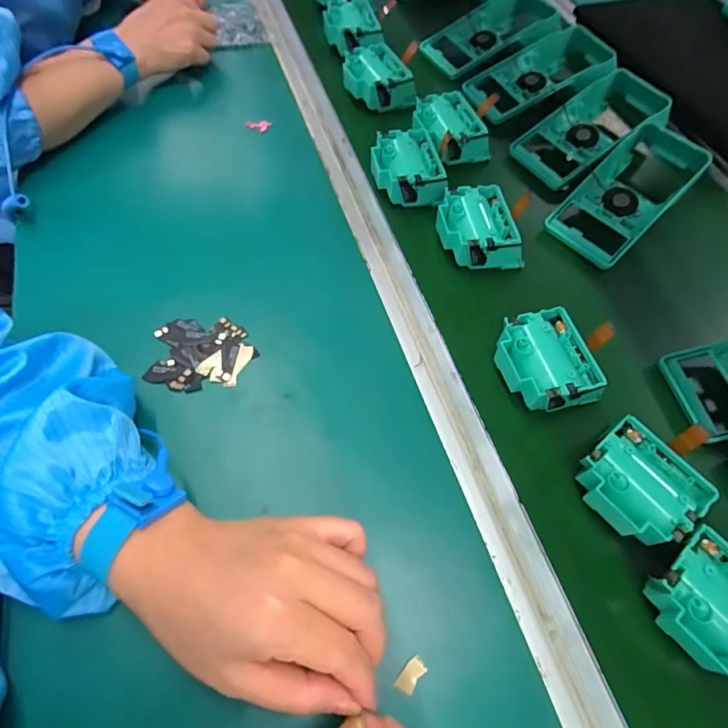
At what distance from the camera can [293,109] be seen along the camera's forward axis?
0.540 m

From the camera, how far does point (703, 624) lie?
27.6 cm

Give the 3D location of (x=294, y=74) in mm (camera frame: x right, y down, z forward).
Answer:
(-86, -360, 583)

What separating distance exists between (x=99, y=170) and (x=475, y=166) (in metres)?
0.412

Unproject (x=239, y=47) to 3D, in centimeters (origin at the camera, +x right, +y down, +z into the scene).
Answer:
(-16.1, -40.9, 60.6)

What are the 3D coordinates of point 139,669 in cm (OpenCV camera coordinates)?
(-14.1, 19.1, 29.3)

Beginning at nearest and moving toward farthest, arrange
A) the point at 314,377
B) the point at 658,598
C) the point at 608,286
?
the point at 658,598 < the point at 314,377 < the point at 608,286

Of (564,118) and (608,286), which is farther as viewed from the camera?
(564,118)

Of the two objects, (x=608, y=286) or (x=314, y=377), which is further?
(x=608, y=286)

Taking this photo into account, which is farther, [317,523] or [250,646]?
[317,523]

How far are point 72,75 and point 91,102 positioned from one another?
2.7 centimetres

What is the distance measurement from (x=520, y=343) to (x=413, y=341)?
8.6cm

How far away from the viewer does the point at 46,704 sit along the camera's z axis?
27.6 centimetres

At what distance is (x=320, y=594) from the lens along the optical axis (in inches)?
8.85

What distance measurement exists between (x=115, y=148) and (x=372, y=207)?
11.49 inches

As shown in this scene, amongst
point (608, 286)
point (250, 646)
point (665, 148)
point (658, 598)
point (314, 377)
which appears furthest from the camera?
point (665, 148)

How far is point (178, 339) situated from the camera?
381 millimetres

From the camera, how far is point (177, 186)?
51.8cm

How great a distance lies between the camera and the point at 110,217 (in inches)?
19.39

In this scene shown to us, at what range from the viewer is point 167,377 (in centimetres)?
36.6

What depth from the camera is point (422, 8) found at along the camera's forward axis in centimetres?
73.5

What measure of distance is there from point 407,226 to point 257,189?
178mm

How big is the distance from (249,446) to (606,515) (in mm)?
252
